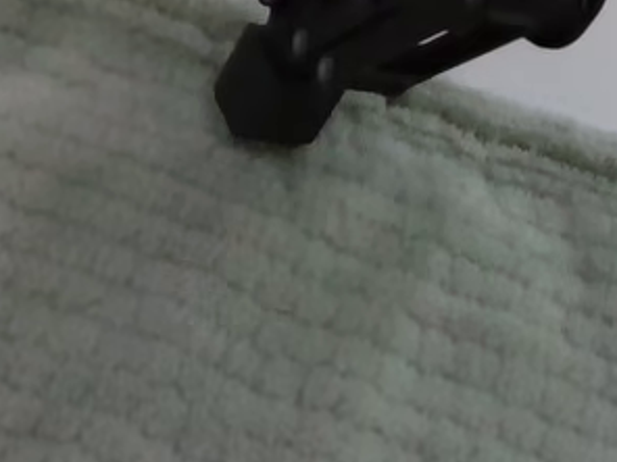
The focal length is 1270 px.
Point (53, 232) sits 9.5 inches from the camera.
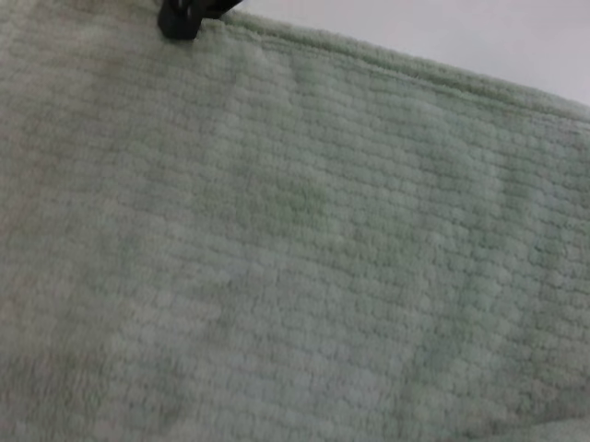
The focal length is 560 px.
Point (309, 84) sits 12.8 inches from the camera.
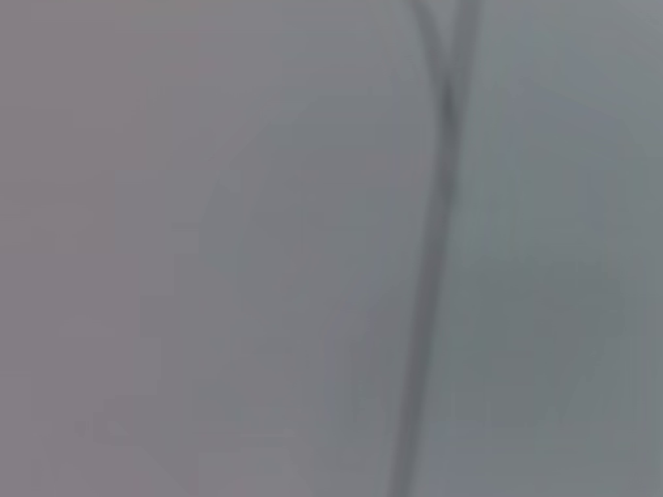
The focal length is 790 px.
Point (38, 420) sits 9.3 inches from the camera.
